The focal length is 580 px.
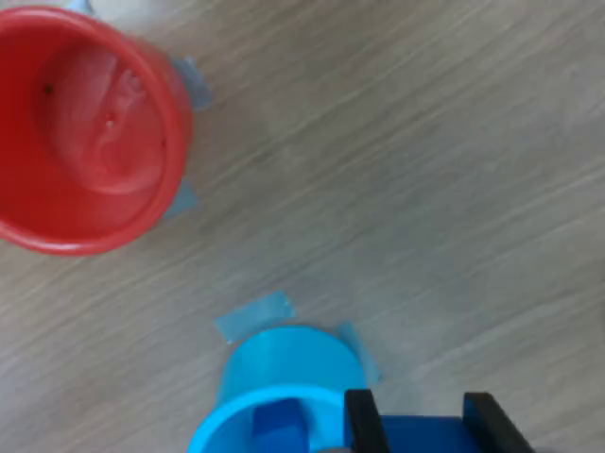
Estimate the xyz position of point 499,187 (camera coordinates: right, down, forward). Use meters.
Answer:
(0.103, -0.021, 0.302)

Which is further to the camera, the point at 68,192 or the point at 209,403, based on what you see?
the point at 209,403

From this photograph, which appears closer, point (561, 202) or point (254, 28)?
point (254, 28)

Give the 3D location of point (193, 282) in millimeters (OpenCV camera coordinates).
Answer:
(-60, 30, 319)

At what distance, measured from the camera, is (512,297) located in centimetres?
32.4

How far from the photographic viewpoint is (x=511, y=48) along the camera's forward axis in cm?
28.0

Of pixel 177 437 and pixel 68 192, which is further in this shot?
pixel 177 437

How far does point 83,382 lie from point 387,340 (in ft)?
0.58

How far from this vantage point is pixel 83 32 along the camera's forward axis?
0.670 ft

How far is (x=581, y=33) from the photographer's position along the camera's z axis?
0.28 metres

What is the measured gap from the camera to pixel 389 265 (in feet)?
1.04

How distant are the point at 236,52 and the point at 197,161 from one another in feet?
0.19

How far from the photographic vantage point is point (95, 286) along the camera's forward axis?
320 millimetres

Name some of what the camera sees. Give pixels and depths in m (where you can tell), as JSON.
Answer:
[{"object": "red cup", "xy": [85, 127], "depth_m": 0.285}, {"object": "held blue cube", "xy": [414, 436]}, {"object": "light blue cup", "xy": [284, 387], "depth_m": 0.254}]

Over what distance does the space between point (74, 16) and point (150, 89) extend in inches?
1.35

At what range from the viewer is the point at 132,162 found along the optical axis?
29.2 centimetres

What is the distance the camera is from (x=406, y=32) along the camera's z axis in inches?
10.89

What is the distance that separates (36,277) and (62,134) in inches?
3.33
